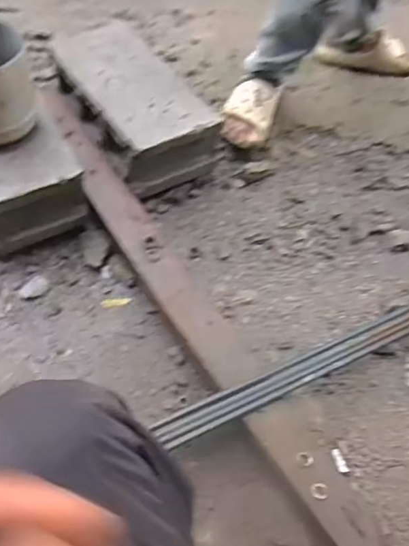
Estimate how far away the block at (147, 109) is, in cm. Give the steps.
Edges: (89, 30), (192, 180)
Physical size ≈ 37.2 cm
Size in pixels = sqrt((192 - 89)^2 + (180 - 30)^2) = 182 px
Focal length ≈ 520 px
Depth = focal length * physical size / size in pixels = 520 * 37.2 / 182 = 106.3 cm
